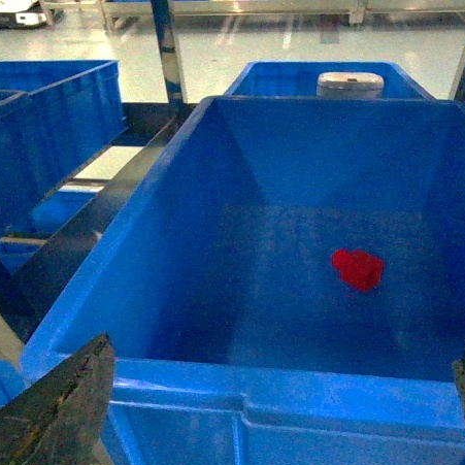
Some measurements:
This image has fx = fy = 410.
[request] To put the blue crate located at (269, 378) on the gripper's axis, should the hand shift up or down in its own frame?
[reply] For pointing at the blue crate located at (269, 378), the required vertical shift in the tool frame is down.
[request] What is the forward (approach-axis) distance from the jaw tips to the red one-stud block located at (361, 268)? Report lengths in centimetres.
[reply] The red one-stud block located at (361, 268) is 33.4cm ahead.
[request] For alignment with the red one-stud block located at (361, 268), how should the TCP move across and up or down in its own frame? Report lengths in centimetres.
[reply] The sideways and vertical offset from the gripper's axis to the red one-stud block located at (361, 268) is 11.9cm to the right and 18.6cm down.
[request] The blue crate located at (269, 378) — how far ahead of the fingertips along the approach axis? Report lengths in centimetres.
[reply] 5.9cm in the pointing direction.
